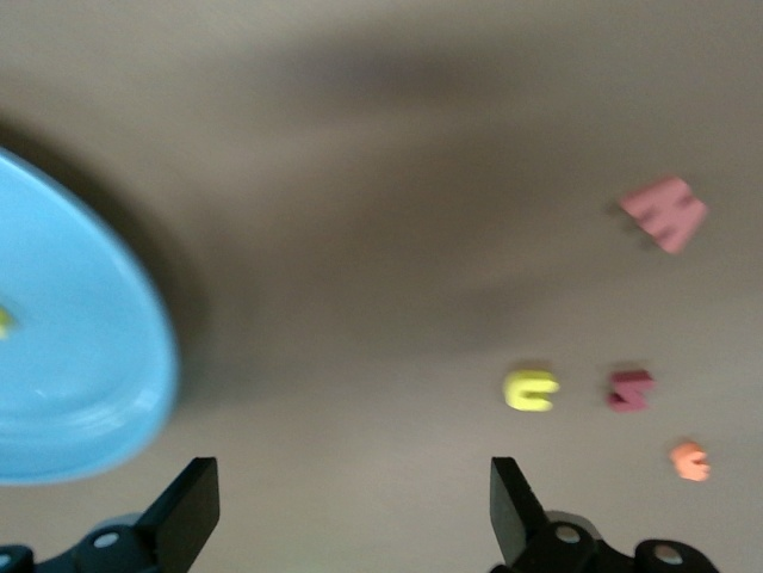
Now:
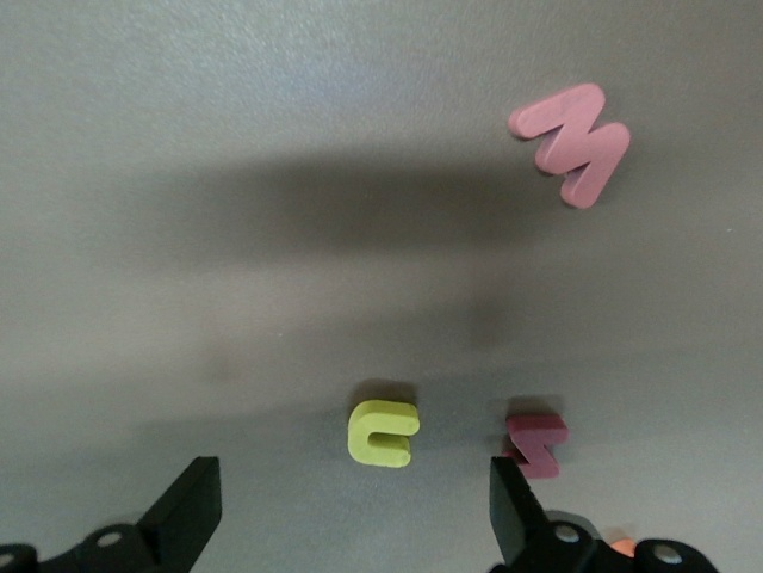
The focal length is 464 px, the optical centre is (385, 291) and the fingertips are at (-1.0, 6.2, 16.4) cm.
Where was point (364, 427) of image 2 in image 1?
[517, 388]
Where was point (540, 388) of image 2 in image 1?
[635, 355]
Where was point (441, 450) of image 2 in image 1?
[567, 397]
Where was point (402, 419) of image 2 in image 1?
[544, 383]
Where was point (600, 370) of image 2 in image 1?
[677, 342]
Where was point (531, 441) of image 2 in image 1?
[627, 389]
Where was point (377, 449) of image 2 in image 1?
[527, 400]
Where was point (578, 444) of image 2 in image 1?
[660, 388]
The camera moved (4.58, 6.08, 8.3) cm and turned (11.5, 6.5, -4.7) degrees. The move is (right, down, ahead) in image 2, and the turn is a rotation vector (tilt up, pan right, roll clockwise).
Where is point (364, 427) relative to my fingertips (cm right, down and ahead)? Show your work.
Same point in image 1: (517, 388)
Lens distortion: small
Without the rotation = (517, 388) rotated by (-11.5, -6.5, 4.7) degrees = (456, 496)
Disparity in x = 456 − 364 = 92 px
Pixels from centre = 456 − 385 = 71 px
Depth = (focal length × move right − pixels from centre × move ahead) ÷ disparity = (464 × 4.58 − 71 × 8.3) ÷ 92 = (2125.12 − 589.3) ÷ 92 = 1535.82 ÷ 92 = 16.7 cm
Right of the camera = (x − centre x) × depth ÷ focal length = (364 − 385) × 16.7 ÷ 464 = -0.8 cm
Down from the camera = (y − centre y) × depth ÷ focal length = (427 − 291) × 16.7 ÷ 464 = 4.9 cm
Offset = (right, down, depth) − fingertips = (-0.8, 4.9, 16.7) − (-1.0, 6.2, 16.4) = (0.2, -1.3, 0.3) cm
If I closed now, would that point be between the fingertips? maybe
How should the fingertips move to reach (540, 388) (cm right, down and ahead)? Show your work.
Same point in image 1: (635, 355)
Lens distortion: small
Without the rotation = (635, 355) rotated by (-11.5, -6.5, 4.7) degrees = (572, 466)
Disparity in y = 466 − 388 = 78 px
Pixels from centre = 466 − 291 = 175 px
Depth = (focal length × move down − pixels from centre × move ahead) ÷ disparity = (464 × 6.08 − 175 × 8.3) ÷ 78 = (2821.12 − 1452.5) ÷ 78 = 1368.62 ÷ 78 = 17.5 cm
Right of the camera = (x − centre x) × depth ÷ focal length = (540 − 385) × 17.5 ÷ 464 = 5.8 cm
Down from the camera = (y − centre y) × depth ÷ focal length = (388 − 291) × 17.5 ÷ 464 = 3.7 cm
Offset = (right, down, depth) − fingertips = (5.8, 3.7, 17.5) − (-1.0, 6.2, 16.4) = (6.8, -2.5, 1.1) cm
If I closed now, would that point be between the fingertips? no
